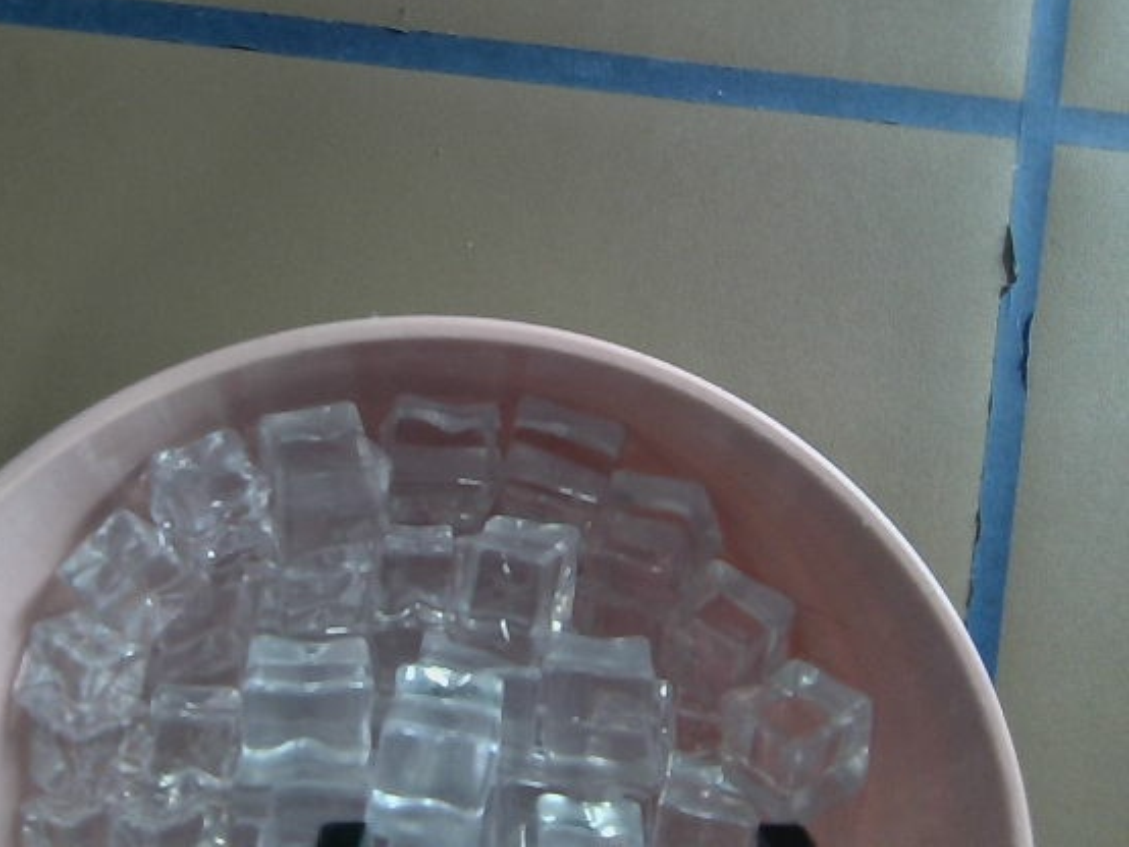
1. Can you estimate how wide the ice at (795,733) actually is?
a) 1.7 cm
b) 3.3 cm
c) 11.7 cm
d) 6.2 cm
b
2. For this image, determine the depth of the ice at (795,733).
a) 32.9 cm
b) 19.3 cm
b
